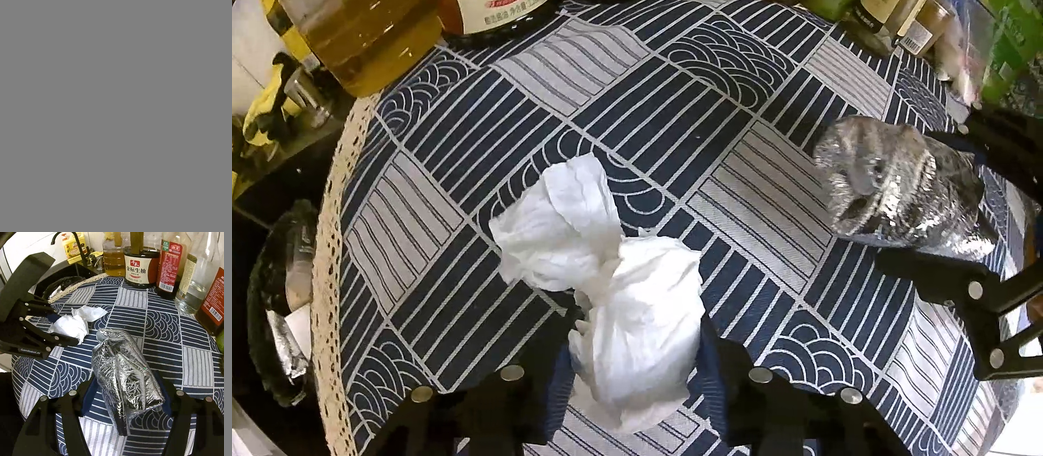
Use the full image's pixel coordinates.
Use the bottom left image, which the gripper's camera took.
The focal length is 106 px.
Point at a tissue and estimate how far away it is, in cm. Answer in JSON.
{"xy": [72, 326], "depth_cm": 15.5}
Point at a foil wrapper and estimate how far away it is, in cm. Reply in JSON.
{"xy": [125, 370], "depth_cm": 8.4}
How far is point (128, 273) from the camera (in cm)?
23.4
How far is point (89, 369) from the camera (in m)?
0.159
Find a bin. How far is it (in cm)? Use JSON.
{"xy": [63, 283], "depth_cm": 48.0}
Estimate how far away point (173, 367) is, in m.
0.156
